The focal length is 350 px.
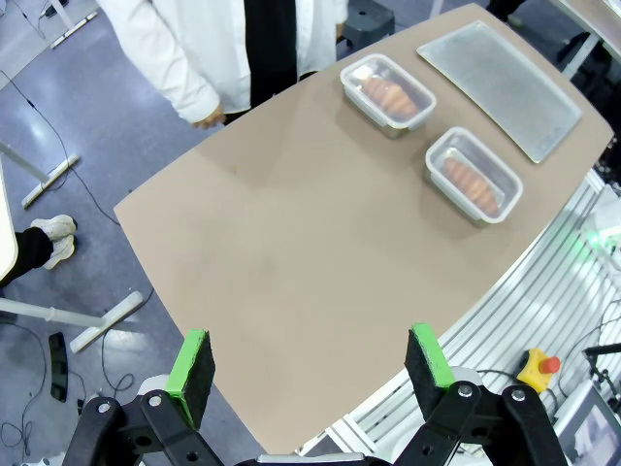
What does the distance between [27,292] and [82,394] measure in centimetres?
66.6

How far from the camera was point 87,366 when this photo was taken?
1.380m

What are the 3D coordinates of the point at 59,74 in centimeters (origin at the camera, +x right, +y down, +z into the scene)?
(-191.7, -125.3, 199.3)

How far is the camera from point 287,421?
545 millimetres

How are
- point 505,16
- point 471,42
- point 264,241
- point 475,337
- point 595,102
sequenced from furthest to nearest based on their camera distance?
1. point 505,16
2. point 595,102
3. point 471,42
4. point 475,337
5. point 264,241

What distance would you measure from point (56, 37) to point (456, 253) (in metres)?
3.402

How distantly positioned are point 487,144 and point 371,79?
0.987ft

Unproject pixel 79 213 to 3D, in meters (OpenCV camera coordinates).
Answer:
(-1.252, -0.136, 1.621)

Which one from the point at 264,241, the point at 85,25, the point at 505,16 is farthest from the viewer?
the point at 85,25

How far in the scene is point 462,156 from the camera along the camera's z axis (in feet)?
2.231

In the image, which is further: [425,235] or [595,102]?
[595,102]

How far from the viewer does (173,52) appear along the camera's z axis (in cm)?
57.1

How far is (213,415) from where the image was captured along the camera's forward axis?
1333 millimetres

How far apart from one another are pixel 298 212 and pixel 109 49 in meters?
2.423

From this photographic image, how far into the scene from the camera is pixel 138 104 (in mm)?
1837

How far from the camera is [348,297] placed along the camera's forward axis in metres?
0.606

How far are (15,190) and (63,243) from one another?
786 mm

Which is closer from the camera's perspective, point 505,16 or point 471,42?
point 471,42

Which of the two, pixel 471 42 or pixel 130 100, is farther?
pixel 130 100

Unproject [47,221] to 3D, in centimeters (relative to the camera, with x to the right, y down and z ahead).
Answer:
(-129.5, -8.1, 139.2)

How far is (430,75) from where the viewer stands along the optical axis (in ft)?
2.486

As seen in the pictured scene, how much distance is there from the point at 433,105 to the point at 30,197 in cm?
213.8

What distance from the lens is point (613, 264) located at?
0.722m
